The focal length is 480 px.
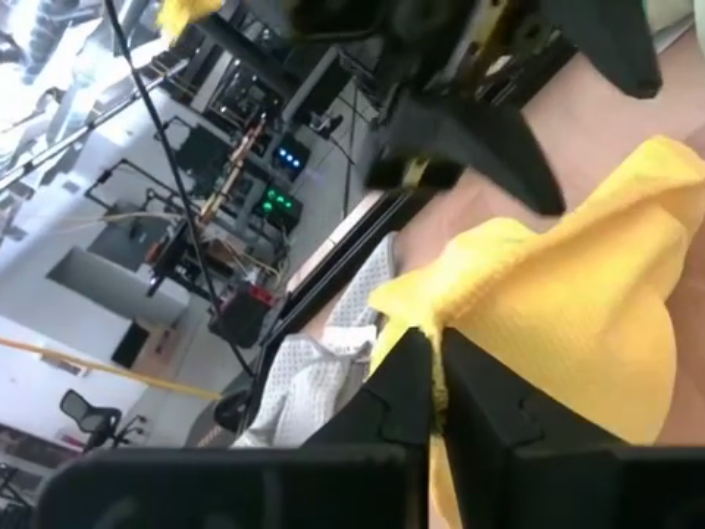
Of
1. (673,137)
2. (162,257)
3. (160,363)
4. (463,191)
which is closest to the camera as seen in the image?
(673,137)

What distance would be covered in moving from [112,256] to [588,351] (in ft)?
16.583

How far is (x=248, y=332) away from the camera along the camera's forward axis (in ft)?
12.046

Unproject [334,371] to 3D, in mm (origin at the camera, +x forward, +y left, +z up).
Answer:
(408, 15, -91)

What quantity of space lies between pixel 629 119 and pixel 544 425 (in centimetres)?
31.6

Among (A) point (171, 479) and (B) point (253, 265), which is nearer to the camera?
(A) point (171, 479)

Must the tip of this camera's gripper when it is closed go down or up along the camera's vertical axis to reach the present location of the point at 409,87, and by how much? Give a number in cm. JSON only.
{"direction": "up", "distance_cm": 9.5}

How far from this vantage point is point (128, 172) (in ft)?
15.427

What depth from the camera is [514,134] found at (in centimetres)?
18.4

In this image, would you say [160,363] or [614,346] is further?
[160,363]

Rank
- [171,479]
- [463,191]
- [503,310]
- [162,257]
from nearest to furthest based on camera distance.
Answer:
[171,479] → [503,310] → [463,191] → [162,257]

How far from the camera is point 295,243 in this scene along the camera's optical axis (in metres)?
4.120

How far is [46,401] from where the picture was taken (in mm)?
5017

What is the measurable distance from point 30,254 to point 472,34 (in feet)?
18.103

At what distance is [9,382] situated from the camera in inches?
195.23

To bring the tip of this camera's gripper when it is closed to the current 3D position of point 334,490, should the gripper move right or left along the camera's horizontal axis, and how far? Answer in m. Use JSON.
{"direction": "left", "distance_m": 0.020}

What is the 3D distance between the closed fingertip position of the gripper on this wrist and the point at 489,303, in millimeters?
23

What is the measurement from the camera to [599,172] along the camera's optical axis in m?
0.302

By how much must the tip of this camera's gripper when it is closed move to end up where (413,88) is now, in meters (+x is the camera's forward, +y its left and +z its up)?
(0.091, -0.007, 0.094)

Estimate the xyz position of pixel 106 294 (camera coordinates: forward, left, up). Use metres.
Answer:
(4.920, 2.441, -0.301)

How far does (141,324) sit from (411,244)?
16.692ft

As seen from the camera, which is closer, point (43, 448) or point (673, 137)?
point (673, 137)

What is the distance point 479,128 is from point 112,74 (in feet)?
16.493

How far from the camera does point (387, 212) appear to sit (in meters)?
0.535

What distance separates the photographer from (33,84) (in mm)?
4185

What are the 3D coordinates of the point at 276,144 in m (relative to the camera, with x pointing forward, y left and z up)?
(4.637, 0.714, 1.149)

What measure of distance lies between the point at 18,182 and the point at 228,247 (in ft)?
6.928
